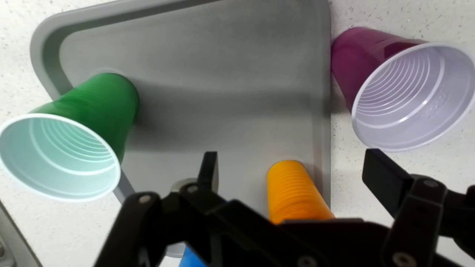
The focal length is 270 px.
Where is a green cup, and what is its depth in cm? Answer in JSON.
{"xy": [63, 141], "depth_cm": 26.7}
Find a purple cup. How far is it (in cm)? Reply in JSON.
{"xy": [405, 77], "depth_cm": 25.2}
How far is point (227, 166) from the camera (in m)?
0.38
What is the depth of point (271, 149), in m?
0.37
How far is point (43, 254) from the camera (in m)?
0.49
